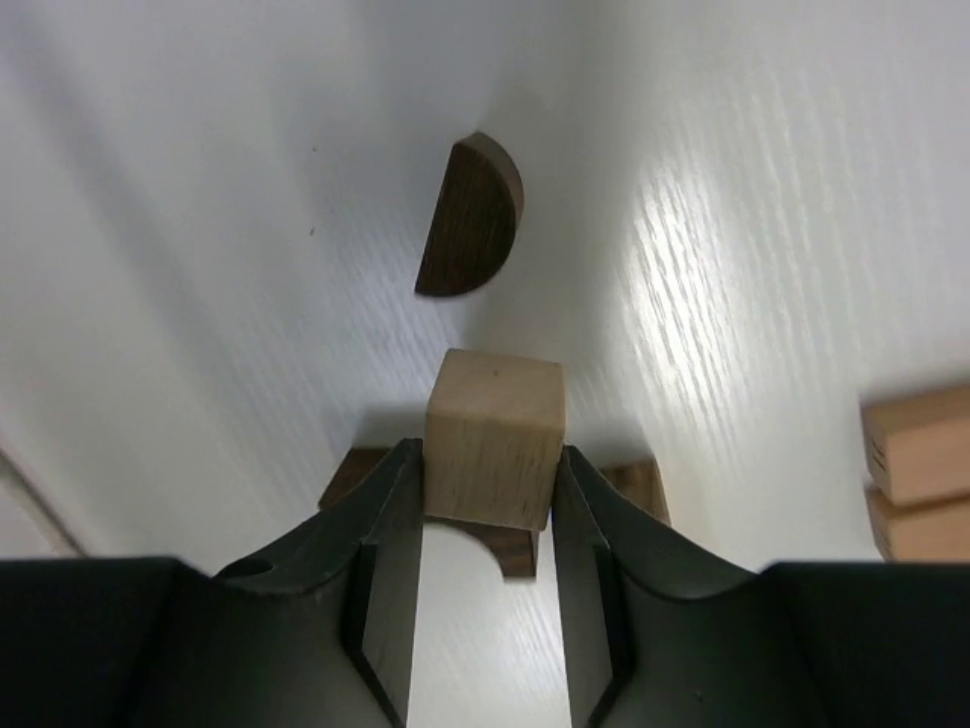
How long is the light tan cube located at (496, 437) at its longest point (millimetres)? No need to be exact.
42 mm
Width across the light tan cube located at (496, 437), please. Report lengths in millimetres. No need to be exact.
30 mm
How much distance separates the camera from the light tan cube located at (496, 437) (millimetres)? No need to be exact.
131 mm
